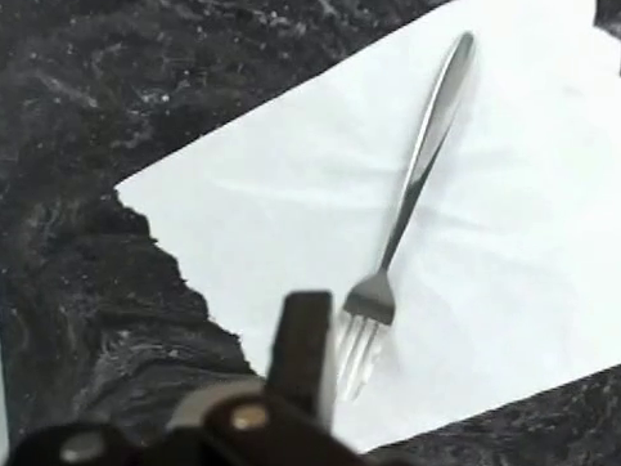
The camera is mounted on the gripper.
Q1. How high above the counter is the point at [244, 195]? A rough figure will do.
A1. Around 0 mm.

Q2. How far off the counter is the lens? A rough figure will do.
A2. Around 399 mm.

